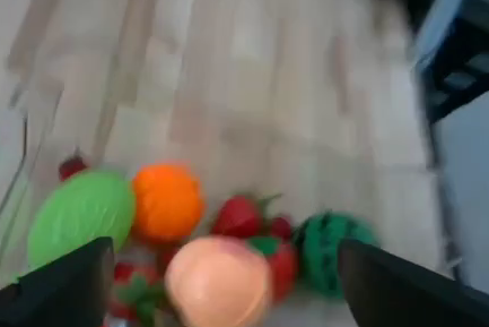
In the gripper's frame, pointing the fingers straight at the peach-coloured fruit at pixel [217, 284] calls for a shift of 0.001m right and 0.050m down.
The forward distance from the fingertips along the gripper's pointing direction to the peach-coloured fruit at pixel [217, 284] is 0.057m.
